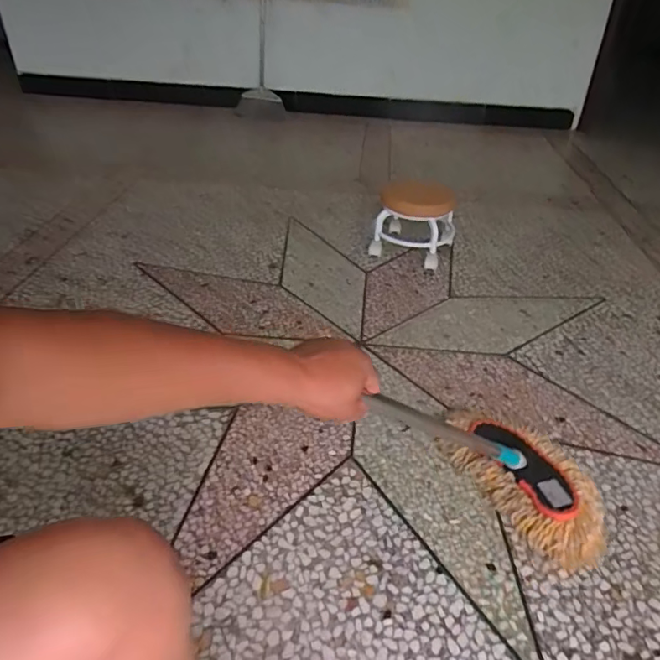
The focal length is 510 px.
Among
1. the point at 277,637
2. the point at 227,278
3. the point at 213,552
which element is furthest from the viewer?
the point at 227,278

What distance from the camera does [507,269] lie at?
5.973 ft

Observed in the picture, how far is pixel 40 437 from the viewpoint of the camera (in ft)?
3.803

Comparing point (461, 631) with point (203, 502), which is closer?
point (461, 631)

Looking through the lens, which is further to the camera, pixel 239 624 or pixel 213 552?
pixel 213 552

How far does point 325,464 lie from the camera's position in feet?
3.538

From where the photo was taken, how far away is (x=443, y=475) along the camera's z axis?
3.453ft

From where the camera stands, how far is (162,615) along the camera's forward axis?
0.374 m

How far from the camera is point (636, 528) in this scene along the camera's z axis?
3.173ft

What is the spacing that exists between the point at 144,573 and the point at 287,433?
787 millimetres

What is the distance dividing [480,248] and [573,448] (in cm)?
102.4

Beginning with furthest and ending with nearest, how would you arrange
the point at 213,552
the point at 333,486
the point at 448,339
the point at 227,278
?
the point at 227,278
the point at 448,339
the point at 333,486
the point at 213,552

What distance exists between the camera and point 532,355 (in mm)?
1386

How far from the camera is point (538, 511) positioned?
0.955 m

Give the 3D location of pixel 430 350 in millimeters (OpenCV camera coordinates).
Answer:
(278, 54, 1391)

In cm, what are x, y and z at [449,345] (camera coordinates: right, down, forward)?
(33.5, 4.3, 141.5)

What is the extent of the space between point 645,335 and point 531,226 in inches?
33.80

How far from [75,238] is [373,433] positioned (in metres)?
1.653

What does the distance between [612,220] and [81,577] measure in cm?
253.5

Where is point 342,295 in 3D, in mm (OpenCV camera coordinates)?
(43, -113, 1647)

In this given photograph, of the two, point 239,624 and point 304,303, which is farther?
point 304,303

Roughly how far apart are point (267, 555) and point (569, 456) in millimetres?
652

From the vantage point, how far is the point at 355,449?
110.8 cm
